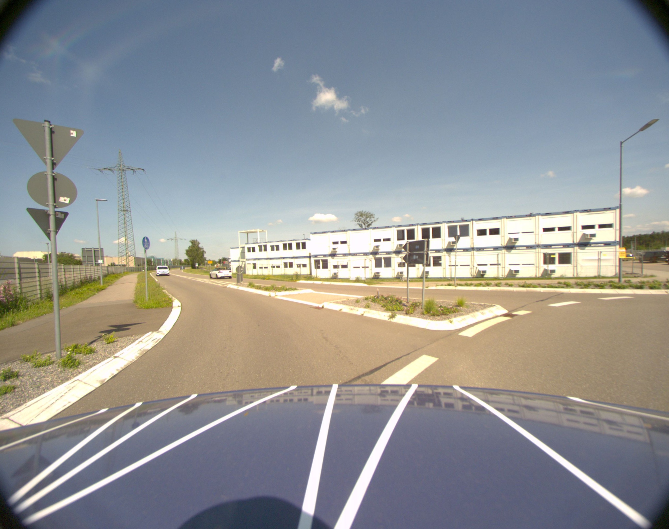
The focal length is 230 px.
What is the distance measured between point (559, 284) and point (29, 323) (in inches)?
952

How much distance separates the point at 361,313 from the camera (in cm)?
710

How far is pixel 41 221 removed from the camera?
3.80 m

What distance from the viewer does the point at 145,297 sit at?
11.4 metres

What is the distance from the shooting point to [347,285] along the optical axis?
1734 cm

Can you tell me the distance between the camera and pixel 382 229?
82.4 feet

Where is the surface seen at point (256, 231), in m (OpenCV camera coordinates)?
(-15.67, -7.03, 46.48)

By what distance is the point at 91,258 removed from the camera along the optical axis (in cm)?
3301

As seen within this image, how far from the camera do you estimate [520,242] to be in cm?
2067

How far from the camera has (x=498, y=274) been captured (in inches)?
844

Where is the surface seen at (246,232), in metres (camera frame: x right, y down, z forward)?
(-17.89, -6.97, 46.94)

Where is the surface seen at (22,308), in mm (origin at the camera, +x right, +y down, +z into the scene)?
(-11334, 1503, 8505)

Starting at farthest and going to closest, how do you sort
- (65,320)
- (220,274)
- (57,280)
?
1. (220,274)
2. (57,280)
3. (65,320)

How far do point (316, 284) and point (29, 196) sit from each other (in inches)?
625

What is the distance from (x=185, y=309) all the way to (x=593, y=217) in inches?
1135

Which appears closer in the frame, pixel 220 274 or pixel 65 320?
pixel 65 320

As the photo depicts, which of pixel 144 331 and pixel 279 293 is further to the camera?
pixel 279 293

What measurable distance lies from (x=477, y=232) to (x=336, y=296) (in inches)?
672

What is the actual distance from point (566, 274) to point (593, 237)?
3.32 metres

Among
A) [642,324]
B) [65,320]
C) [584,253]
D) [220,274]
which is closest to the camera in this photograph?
[642,324]

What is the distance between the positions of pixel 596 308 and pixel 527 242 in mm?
15795

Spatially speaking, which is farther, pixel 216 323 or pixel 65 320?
pixel 65 320

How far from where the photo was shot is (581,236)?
62.7ft
